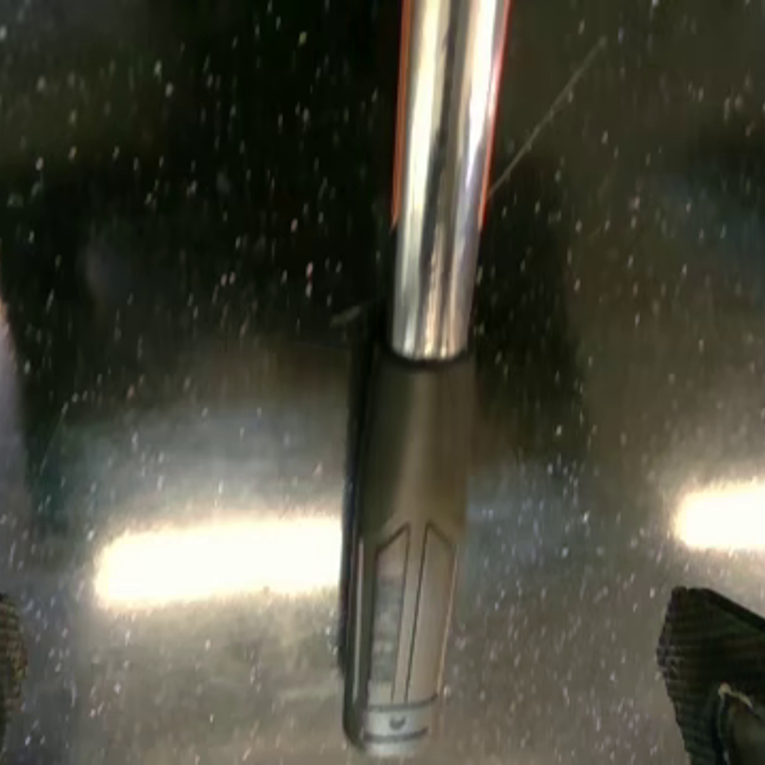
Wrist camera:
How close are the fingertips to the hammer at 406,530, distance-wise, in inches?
0.7in

